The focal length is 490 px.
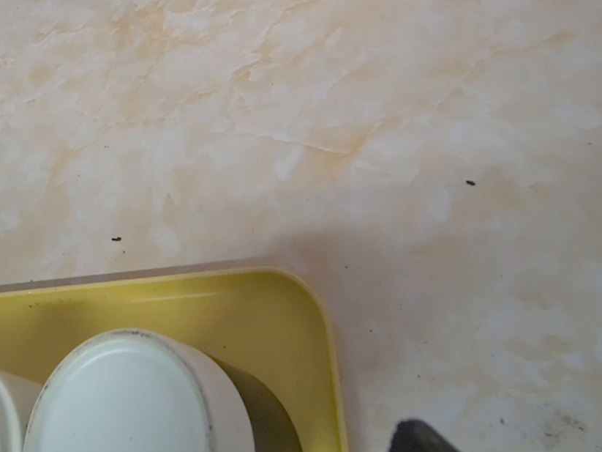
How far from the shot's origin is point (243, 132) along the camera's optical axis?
0.325 metres

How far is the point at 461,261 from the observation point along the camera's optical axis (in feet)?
0.897

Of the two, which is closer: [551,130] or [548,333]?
[548,333]

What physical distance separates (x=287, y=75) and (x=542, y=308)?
18.6cm

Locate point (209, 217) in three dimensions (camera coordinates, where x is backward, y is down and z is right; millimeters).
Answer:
(-301, -5, -57)

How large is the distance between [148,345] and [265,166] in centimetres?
16.7

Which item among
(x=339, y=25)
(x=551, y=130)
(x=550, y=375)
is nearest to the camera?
(x=550, y=375)

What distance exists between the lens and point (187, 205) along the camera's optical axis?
307 millimetres

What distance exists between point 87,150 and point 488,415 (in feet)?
0.904

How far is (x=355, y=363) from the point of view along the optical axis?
0.846 feet

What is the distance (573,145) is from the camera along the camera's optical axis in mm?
293

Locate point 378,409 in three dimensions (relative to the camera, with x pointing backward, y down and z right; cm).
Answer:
(-24.9, 7.5, 3.0)

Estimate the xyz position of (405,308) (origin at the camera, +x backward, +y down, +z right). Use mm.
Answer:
(-267, 36, 45)

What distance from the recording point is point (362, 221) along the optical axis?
28.8 centimetres

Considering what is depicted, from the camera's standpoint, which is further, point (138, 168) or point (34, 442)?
point (138, 168)

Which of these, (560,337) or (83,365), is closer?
(83,365)

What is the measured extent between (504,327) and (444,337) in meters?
0.024

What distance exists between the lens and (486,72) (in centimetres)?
31.7

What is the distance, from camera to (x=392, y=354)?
0.258 m

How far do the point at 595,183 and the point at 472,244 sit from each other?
0.201 ft

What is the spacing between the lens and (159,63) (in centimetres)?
36.4

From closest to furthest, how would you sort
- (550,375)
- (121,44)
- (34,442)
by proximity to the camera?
1. (34,442)
2. (550,375)
3. (121,44)

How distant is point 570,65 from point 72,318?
1.012 feet
